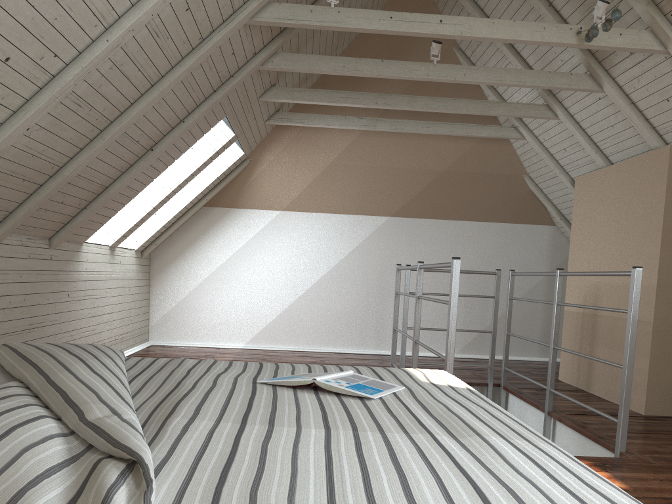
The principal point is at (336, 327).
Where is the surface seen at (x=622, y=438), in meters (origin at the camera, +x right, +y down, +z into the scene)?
(1.28, 0.50, 2.57)

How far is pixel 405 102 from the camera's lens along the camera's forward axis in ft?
12.8

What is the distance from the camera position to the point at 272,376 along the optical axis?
144 cm

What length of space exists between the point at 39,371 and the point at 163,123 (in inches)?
87.1

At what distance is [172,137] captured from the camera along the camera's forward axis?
10.5 feet

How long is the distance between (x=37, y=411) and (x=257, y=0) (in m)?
2.32

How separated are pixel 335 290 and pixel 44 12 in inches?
152

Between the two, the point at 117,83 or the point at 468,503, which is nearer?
the point at 468,503

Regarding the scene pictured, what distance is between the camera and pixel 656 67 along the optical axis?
2970mm

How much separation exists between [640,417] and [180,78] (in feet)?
9.99

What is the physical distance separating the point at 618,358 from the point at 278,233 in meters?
3.06

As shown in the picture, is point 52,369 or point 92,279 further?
point 92,279

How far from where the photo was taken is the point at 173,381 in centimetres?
128

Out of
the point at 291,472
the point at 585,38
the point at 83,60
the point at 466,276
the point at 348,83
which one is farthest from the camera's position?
the point at 466,276

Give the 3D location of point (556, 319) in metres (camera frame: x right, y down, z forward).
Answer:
(1.26, -0.04, 3.30)

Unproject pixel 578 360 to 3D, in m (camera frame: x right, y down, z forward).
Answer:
(1.76, 0.24, 4.18)

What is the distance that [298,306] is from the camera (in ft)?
17.8

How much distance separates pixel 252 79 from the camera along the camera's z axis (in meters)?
3.49

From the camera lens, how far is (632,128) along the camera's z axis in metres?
3.48

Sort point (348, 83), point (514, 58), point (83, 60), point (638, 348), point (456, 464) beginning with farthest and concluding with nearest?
point (348, 83) > point (514, 58) > point (638, 348) > point (83, 60) > point (456, 464)

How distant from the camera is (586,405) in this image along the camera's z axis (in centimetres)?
291

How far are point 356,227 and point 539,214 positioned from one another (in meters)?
1.72

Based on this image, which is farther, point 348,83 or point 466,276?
point 466,276
